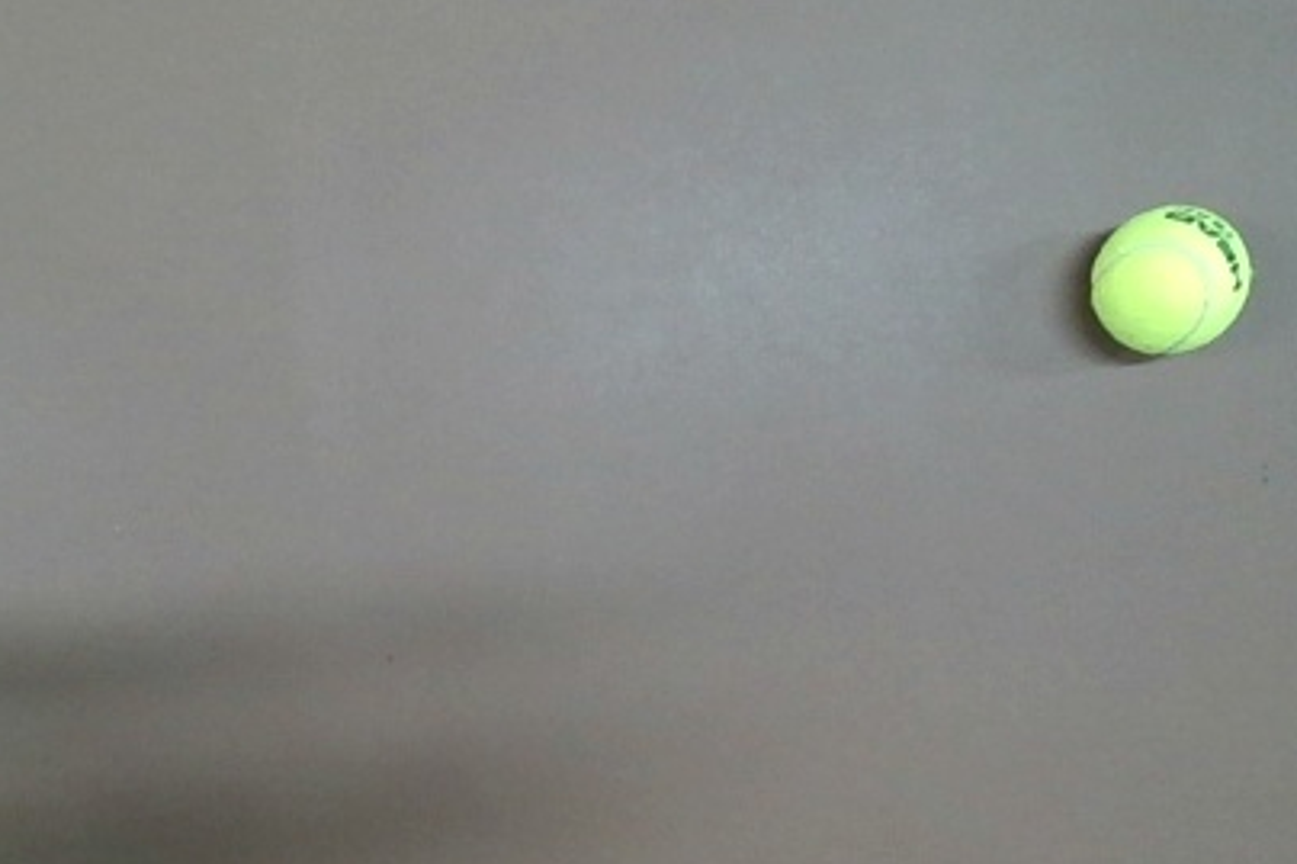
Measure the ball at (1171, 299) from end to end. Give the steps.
Actual span ≈ 6.3 cm
Edge pixels: (1171, 207), (1171, 351)
Span in pixels = 351 − 207 = 144 px
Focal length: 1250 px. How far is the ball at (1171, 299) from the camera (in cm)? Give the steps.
Depth = focal length × actual span / span in pixels = 1250 × 6.3 / 144 = 54.7 cm
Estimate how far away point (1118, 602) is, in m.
0.623
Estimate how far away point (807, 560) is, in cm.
62.5
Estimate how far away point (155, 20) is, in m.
0.594
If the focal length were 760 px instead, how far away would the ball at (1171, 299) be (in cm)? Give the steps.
Depth = focal length × actual span / span in pixels = 760 × 6.3 / 144 = 33.2 cm
